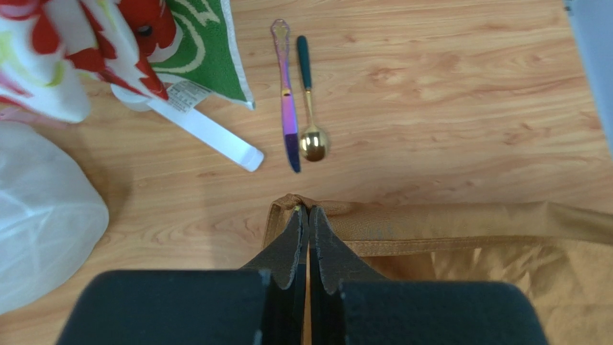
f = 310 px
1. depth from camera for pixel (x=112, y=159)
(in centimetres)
39.6 centimetres.
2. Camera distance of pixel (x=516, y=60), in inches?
20.0 inches.
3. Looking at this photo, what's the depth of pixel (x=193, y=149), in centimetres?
41.2 centimetres.
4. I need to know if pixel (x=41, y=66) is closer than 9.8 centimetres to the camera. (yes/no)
No.
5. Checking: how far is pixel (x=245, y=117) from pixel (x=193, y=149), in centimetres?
8.2 centimetres.
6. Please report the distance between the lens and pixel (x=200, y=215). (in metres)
0.401 metres.
